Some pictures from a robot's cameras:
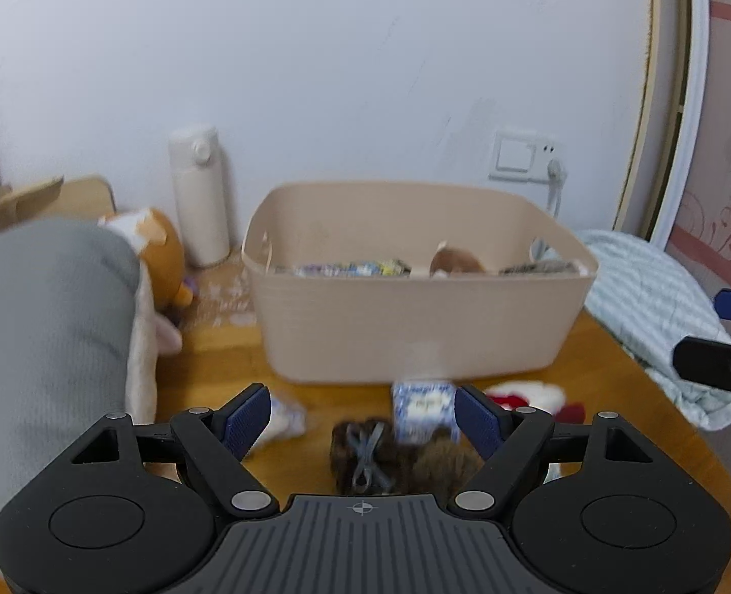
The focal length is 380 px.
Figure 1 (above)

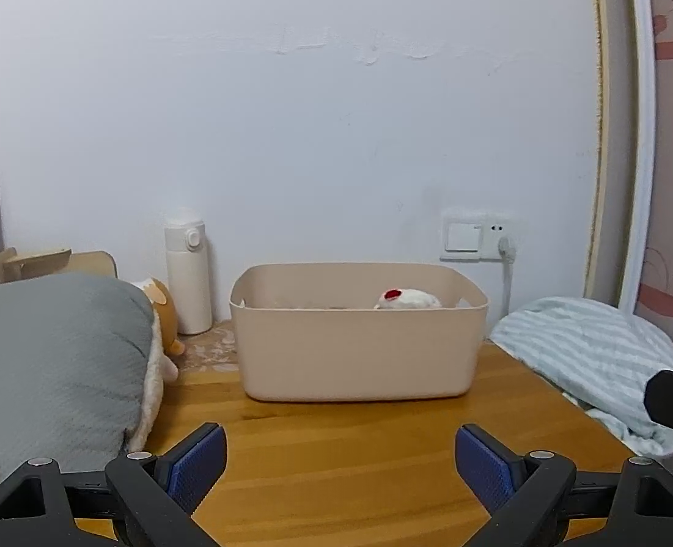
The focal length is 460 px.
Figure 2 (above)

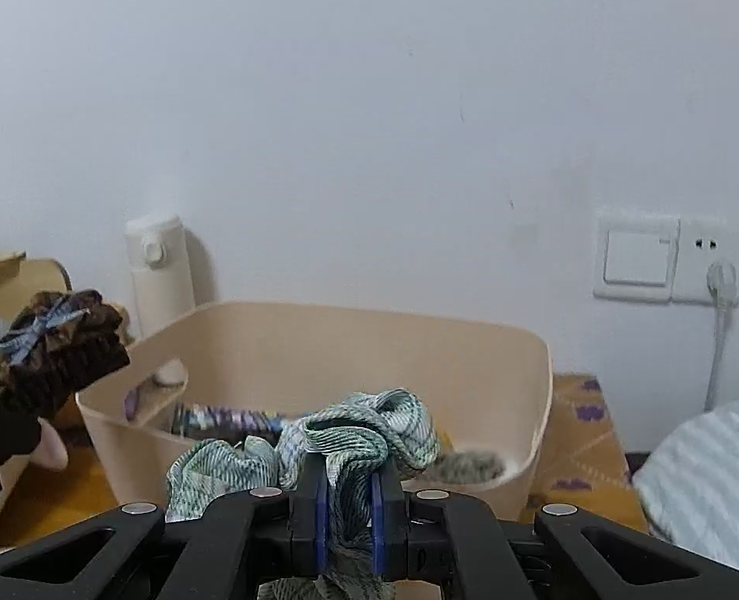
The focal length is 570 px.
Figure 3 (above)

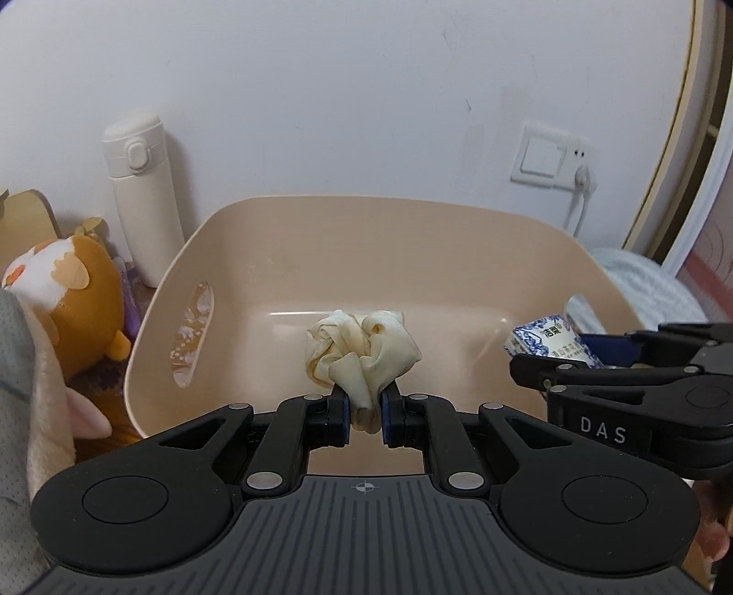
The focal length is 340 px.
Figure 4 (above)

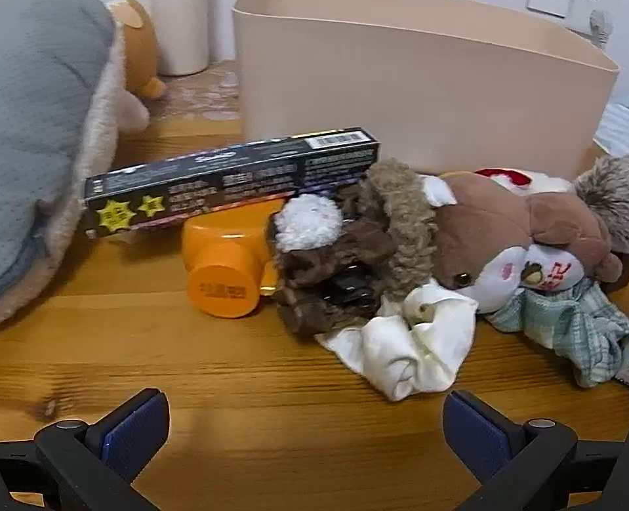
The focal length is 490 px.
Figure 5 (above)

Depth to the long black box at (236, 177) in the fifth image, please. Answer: It's 24.8 cm away.
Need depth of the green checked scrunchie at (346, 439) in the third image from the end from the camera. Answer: Looks like 12.7 cm.
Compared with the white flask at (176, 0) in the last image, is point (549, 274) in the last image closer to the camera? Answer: Yep
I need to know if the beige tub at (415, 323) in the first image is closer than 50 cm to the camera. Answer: Yep
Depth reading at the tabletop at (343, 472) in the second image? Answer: Around 38.7 cm.
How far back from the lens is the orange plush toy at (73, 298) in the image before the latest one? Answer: That's 19.3 cm.
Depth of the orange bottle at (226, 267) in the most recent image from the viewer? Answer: Estimated at 22.5 cm.
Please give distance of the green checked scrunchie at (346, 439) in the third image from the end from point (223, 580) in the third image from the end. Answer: It's about 6.2 cm.
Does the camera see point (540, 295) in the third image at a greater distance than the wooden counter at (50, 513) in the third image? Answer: Yep
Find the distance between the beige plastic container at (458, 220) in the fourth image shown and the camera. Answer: The beige plastic container at (458, 220) in the fourth image shown sits about 27.2 cm away.
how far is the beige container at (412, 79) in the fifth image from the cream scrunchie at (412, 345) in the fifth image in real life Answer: It comes to 19.1 cm.
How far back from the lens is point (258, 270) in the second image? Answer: Somewhere near 64.1 cm.
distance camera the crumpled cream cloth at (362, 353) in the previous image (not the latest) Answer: I'd say 14.3 cm.
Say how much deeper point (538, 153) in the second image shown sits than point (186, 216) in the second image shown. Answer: Looks like 12.6 cm.
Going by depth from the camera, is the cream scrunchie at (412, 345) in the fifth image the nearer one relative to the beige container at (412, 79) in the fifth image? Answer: Yep
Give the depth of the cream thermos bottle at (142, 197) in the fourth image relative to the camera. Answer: 25.7 cm or so.
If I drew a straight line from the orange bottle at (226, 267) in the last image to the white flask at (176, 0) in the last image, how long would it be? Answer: approx 39.3 cm
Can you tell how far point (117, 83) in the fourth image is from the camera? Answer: Point (117, 83) in the fourth image sits about 22.0 cm away.
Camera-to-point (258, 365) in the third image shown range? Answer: Somewhere near 51.3 cm.
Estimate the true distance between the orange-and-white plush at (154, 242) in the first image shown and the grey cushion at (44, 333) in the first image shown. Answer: Around 18.7 cm.
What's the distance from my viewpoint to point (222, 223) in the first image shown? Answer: 46.6 cm.
